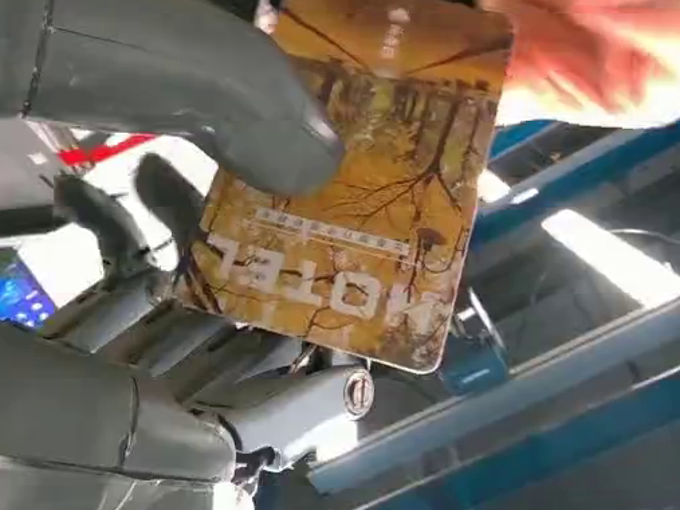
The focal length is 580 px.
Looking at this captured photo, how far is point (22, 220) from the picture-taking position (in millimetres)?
1216

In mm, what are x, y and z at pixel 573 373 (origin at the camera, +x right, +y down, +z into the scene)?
(935, 478, 2357)

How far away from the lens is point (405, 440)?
2.479 meters

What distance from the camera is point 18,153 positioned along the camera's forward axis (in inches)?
49.99

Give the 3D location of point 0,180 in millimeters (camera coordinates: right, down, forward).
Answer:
(-749, -164, 1248)

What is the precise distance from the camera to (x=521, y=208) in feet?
13.072

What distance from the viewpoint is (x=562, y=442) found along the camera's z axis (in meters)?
2.121

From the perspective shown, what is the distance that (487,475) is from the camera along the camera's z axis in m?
2.193

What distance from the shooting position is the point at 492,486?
2.200 m

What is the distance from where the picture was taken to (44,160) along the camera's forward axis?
1.336m

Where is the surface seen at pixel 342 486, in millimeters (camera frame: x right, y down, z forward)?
(9, 1028, 2573)

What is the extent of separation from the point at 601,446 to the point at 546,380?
333 mm

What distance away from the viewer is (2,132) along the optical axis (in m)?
1.256
